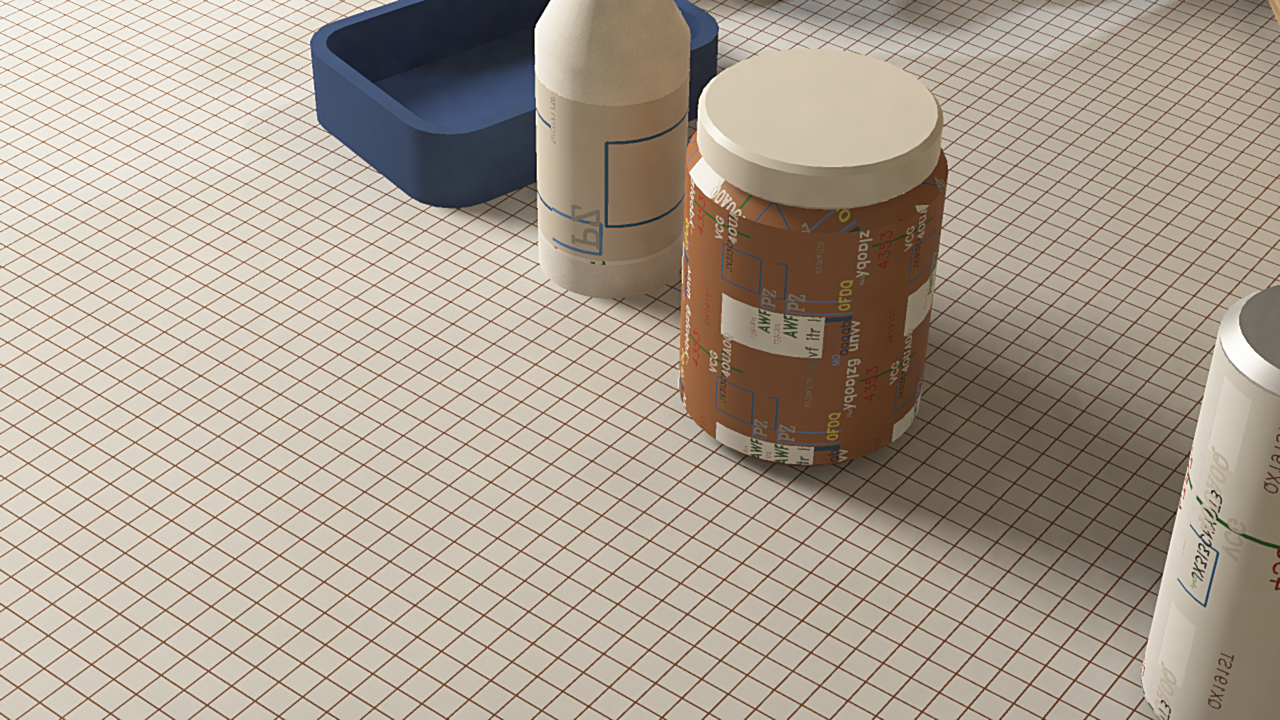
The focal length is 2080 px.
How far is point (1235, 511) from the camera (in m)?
0.54
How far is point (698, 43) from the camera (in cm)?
84.9
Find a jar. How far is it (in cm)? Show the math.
Location: (810, 255)
Edges: (807, 466), (820, 49)
Apparent size = √((820 − 807)² + (466 − 49)²) = 417 px
Physical size ≈ 13.5 cm
Distance = focal length × physical size / apparent size = 2080 × 13.5 / 417 = 67.3 cm
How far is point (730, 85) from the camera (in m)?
0.66
